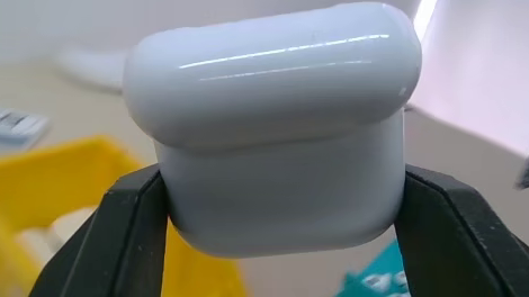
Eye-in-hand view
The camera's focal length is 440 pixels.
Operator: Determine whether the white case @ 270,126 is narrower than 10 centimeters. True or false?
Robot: True
